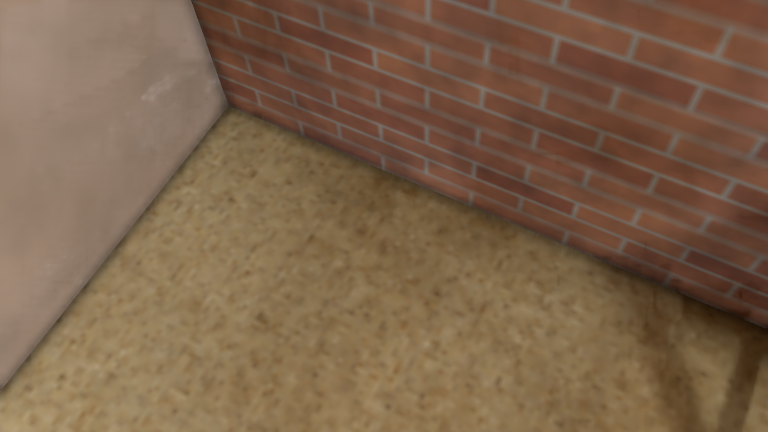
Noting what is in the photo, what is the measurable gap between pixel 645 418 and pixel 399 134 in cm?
84.3

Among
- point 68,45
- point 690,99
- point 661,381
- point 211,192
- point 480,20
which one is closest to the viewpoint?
point 690,99

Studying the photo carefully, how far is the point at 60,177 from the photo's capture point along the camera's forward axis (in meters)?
1.56

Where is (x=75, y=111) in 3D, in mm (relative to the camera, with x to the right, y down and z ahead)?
(-647, -219, 1521)

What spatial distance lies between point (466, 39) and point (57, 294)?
3.637ft

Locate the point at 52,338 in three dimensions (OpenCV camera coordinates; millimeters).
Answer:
(-785, 290, 1715)

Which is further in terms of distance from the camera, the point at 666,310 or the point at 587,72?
the point at 666,310

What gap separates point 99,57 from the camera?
1522 mm

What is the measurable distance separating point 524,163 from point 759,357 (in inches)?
26.86

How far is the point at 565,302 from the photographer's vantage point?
1.70 meters

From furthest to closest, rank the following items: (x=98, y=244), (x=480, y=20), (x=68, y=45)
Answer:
(x=98, y=244) > (x=68, y=45) > (x=480, y=20)

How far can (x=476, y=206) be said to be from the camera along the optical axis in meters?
1.84

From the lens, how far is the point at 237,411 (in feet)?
5.27

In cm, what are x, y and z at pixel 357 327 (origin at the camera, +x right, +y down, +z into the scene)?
(-6.2, 26.1, 169.5)

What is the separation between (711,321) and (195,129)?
1.38 metres

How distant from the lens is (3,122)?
1.36 metres

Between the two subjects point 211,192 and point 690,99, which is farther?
point 211,192

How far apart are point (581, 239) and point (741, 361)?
0.44 meters

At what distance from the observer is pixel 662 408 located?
61.74 inches

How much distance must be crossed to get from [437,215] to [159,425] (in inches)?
32.27

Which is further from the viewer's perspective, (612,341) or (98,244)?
(98,244)

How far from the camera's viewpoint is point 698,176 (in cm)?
136.4

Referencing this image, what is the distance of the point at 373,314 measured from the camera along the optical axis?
171.0 cm
